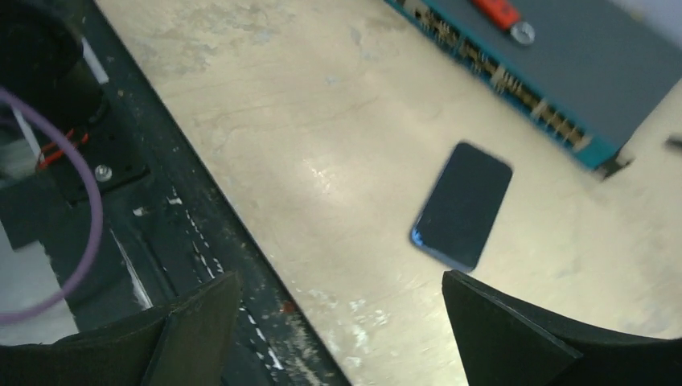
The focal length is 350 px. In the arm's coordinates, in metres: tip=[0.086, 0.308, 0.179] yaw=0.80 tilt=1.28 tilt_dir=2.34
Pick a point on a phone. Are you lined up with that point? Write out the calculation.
Phone: at (455, 220)
Spot straight below the gripper: (322, 317)
Error right in the image ≈ 0.132 m
Error up in the image ≈ 0.096 m
Image right, in the arm's axes = (cos(yaw), sin(yaw)) = (cos(0.80), sin(0.80)) = (0.697, 0.717)
Image up, in the arm's axes = (-sin(yaw), cos(yaw)) = (-0.717, 0.697)
Move = error right · image right + error up · image up = 0.132 · (0.697, 0.717) + 0.096 · (-0.717, 0.697) = (0.023, 0.162) m
Target = tip + move = (0.086, 0.308) + (0.023, 0.162) = (0.109, 0.470) m
Distance to move = √(0.023² + 0.162²) = 0.164 m
Lined up (within 0.02 m)? 0.164 ≥ 0.02, so no
